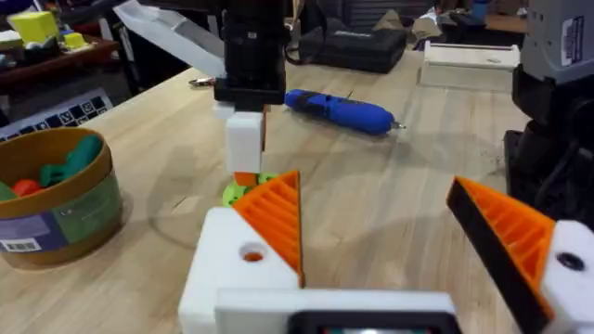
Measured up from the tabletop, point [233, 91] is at 17 centimeters.
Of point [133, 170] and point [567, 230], point [567, 230] is higher.
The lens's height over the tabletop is 29 centimeters.
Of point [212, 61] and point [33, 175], point [212, 61] is higher.
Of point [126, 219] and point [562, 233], point [562, 233] is higher.
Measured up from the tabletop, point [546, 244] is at 19 centimeters.
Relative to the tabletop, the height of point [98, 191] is 7 centimeters.
